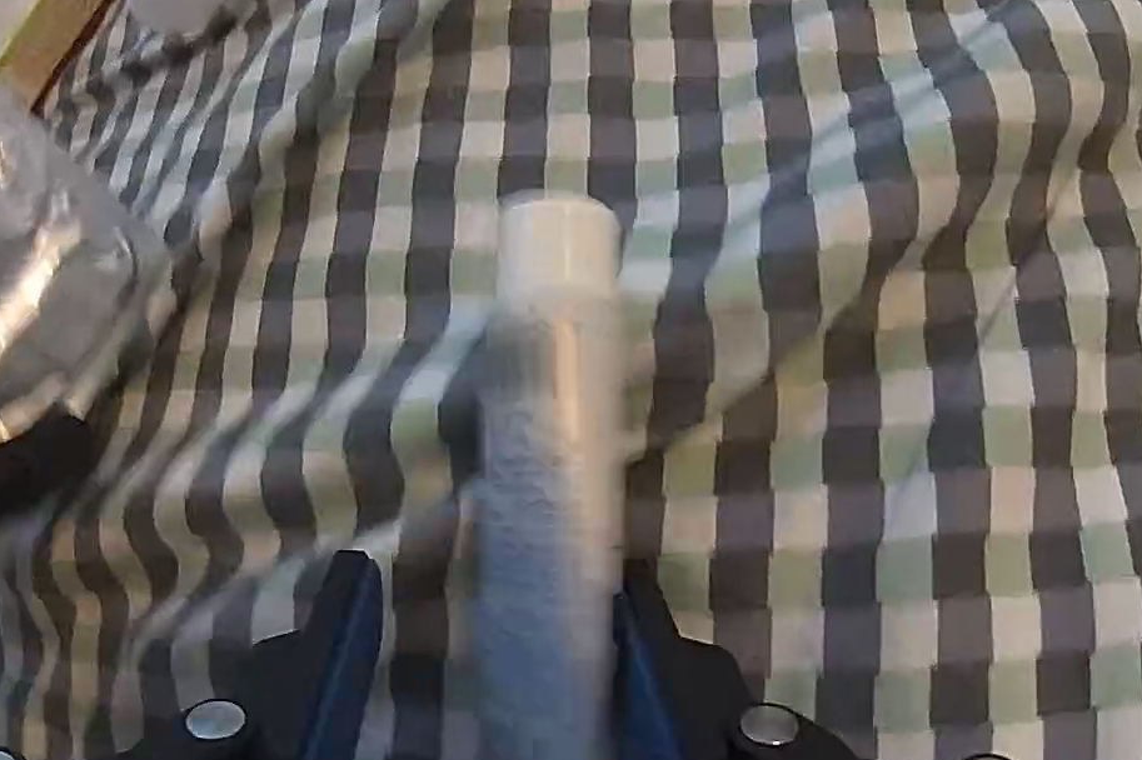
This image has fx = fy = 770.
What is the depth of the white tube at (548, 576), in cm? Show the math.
Real size: about 2.2 cm
Endpoints: (475, 574), (620, 578)
Size in the image = sqrt((620 - 475)^2 + (578 - 574)^2) = 145 px
Distance from the camera = focal length * real size / size in the image = 770 * 2.2 / 145 = 11.7 cm
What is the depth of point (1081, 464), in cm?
9.9
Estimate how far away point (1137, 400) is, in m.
0.098
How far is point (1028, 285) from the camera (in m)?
0.111
